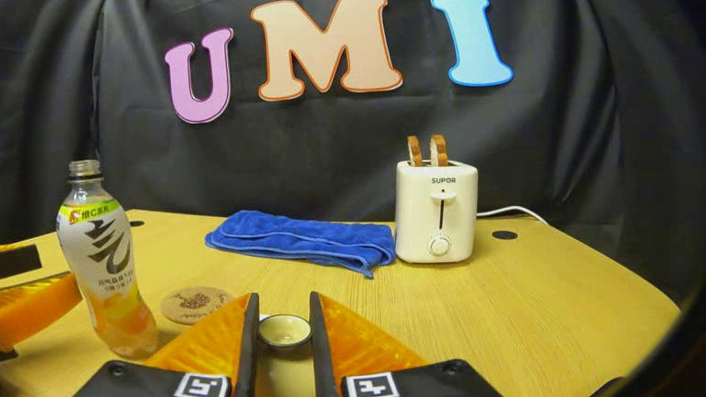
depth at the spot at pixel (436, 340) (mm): 266
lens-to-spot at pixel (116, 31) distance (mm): 730
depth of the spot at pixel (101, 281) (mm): 151
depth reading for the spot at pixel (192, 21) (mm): 728
